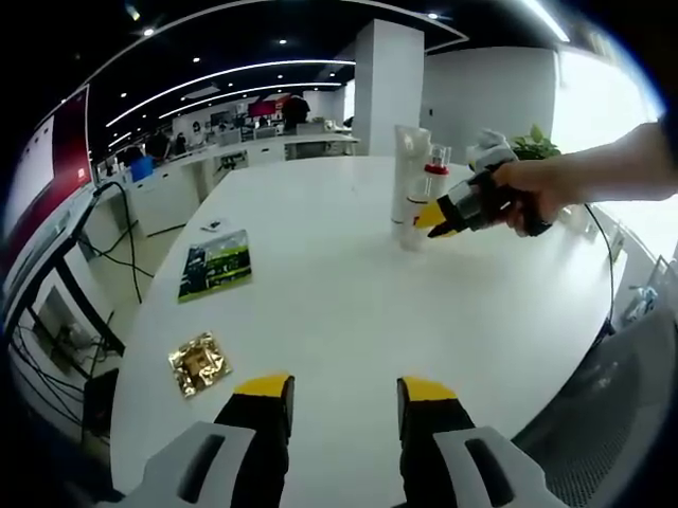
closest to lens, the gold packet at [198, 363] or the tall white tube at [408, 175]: gold packet
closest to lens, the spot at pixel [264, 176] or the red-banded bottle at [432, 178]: red-banded bottle at [432, 178]
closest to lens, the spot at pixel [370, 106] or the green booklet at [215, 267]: green booklet at [215, 267]
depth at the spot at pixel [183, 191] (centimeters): 193.5
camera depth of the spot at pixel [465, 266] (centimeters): 32.0
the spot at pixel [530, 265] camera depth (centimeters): 33.3
